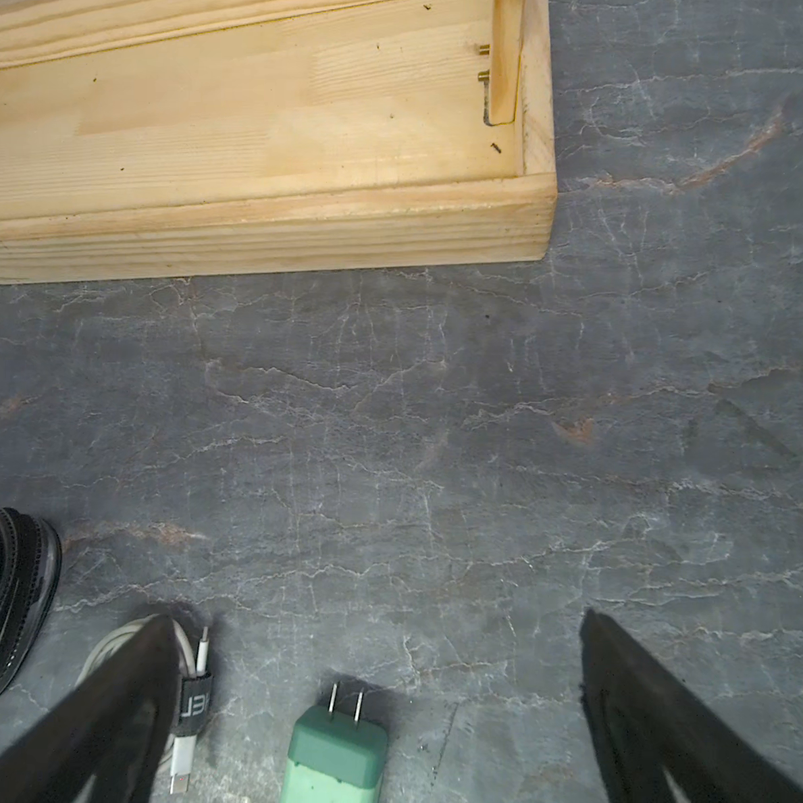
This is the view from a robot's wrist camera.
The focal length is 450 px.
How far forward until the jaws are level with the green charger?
4.9 centimeters
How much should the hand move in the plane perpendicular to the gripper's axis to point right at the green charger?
1.9 centimeters left, then 14.0 centimeters down
